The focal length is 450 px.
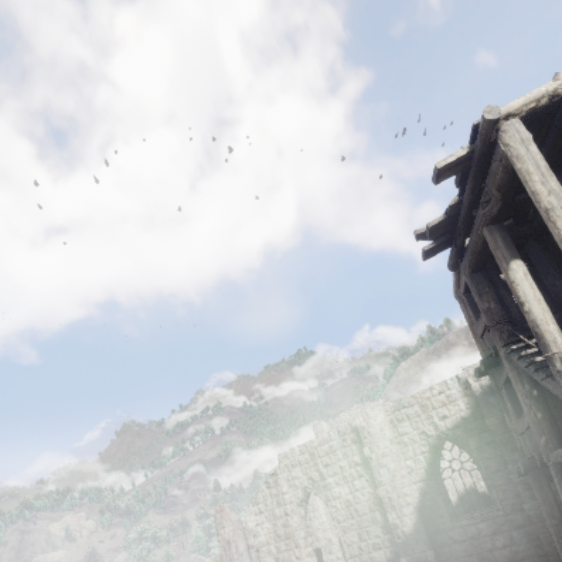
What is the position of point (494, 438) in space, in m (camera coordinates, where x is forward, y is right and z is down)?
(15.11, 7.57, 5.59)

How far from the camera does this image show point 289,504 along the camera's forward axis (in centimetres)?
1962

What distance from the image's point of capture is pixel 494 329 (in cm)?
1084

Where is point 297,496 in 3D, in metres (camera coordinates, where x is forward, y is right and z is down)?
(19.49, 0.80, 9.91)

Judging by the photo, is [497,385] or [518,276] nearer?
[518,276]

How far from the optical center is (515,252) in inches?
365

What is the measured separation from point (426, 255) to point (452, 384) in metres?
7.70

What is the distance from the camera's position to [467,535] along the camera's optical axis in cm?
1487

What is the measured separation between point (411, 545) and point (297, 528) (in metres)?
5.49

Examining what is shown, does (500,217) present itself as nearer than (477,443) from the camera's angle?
Yes

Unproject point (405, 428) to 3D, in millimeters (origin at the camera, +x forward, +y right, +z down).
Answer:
(17506, 5072, 6024)

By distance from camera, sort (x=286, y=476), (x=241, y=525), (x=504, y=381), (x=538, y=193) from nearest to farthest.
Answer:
(x=538, y=193) < (x=504, y=381) < (x=286, y=476) < (x=241, y=525)

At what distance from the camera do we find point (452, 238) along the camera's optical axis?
11.4m

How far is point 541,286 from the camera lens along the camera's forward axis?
1329 centimetres

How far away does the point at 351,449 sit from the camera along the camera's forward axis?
61.2 feet

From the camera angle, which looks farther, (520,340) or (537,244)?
(537,244)

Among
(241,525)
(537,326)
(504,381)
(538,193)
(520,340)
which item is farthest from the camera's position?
(241,525)

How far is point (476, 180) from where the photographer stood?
30.4ft

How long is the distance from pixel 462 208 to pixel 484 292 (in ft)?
7.77

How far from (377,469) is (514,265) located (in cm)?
1145

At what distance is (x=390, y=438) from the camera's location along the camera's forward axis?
17.4 m

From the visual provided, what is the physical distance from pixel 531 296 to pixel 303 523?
15455mm

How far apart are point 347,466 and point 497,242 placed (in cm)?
1271
